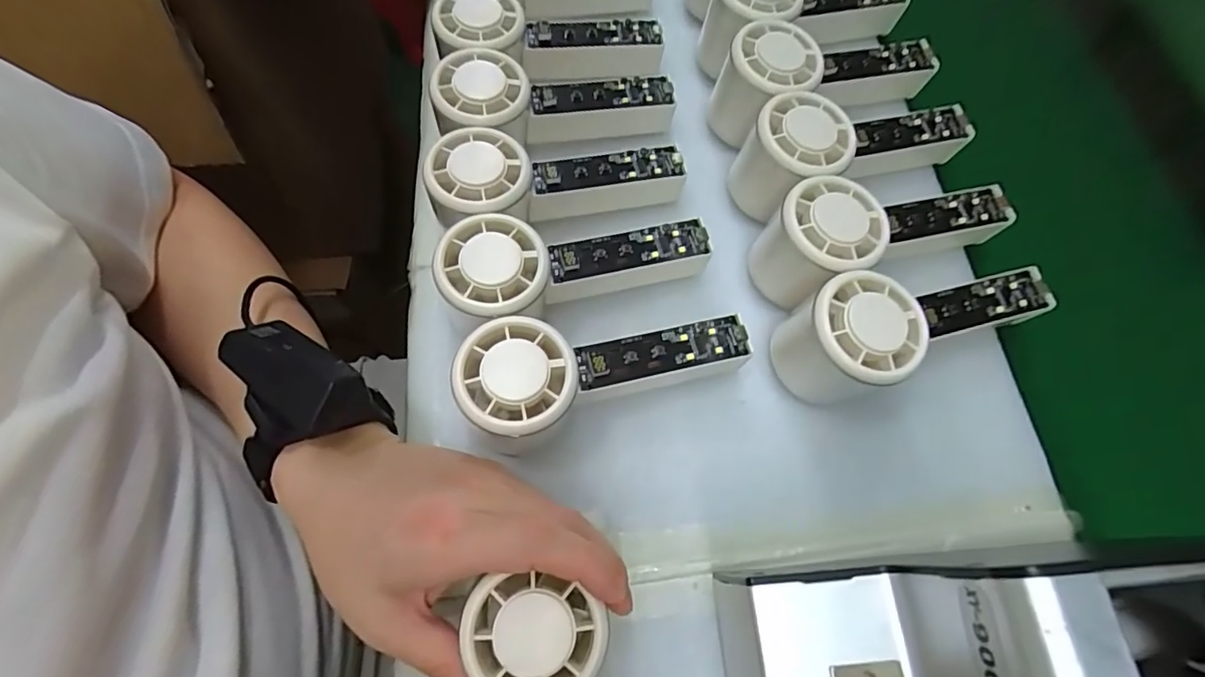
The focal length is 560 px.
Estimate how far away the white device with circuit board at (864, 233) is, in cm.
31.6
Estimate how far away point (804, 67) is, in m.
0.332
